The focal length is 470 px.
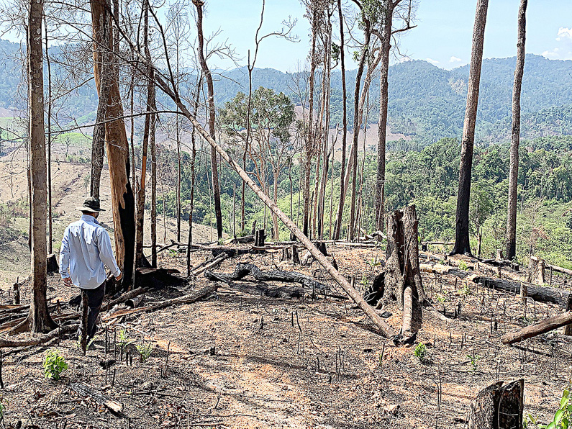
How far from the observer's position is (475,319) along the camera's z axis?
23.2 ft

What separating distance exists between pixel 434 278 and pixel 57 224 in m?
28.6

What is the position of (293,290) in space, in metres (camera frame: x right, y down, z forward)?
(0.15, 1.34, 8.40)

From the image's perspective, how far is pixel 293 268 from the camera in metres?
11.1

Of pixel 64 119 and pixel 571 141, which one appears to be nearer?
pixel 64 119

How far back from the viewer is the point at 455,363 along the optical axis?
17.2 ft

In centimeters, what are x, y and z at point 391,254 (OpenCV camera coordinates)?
(166, 63, 741)

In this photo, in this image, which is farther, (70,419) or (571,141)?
(571,141)

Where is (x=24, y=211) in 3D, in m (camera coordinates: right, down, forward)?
(-17.74, -0.22, 33.07)

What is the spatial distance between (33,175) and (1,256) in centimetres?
1844

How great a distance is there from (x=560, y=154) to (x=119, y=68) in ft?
192

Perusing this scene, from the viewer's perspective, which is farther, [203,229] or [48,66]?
[203,229]

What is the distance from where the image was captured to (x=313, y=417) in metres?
3.94

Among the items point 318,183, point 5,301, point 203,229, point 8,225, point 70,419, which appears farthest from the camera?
point 203,229

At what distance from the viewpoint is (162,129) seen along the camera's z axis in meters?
10.8

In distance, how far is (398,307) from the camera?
694 cm

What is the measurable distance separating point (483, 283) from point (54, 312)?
25.5 feet

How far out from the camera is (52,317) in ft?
21.4

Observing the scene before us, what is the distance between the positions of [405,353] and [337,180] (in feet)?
180

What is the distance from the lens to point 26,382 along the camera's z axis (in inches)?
164

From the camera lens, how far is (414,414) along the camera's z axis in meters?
3.98

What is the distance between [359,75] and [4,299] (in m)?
14.3

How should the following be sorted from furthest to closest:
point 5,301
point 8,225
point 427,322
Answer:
point 8,225, point 5,301, point 427,322
